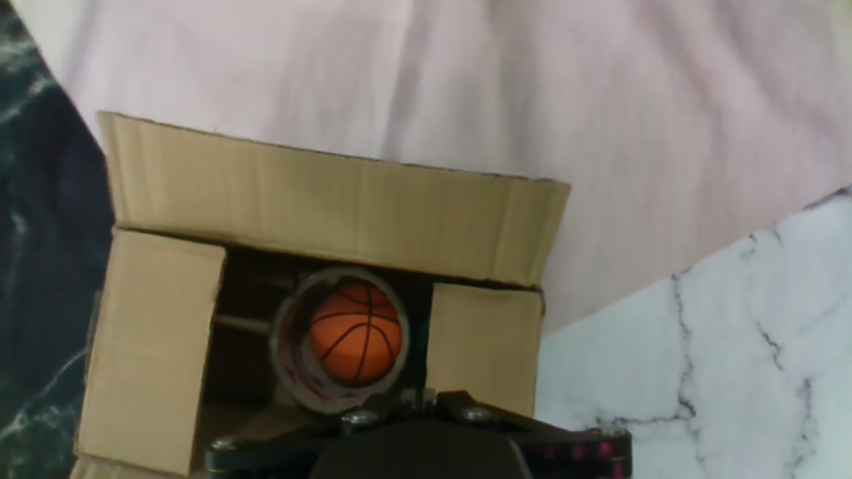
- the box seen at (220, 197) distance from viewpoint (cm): 26.6
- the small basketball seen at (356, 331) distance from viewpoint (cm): 35.9
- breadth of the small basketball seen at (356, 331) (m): 0.055
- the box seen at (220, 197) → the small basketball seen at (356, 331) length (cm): 12.9
